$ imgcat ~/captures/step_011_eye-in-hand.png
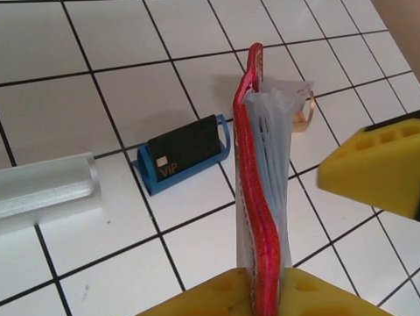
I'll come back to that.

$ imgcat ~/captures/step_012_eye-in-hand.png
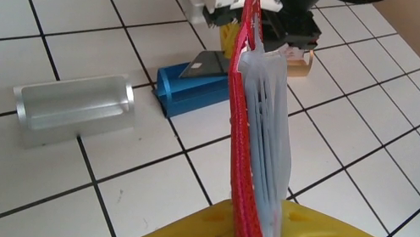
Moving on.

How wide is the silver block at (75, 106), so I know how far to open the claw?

5.8 cm

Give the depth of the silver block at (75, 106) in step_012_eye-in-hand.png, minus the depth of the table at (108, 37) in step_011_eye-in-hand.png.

-7.7 cm

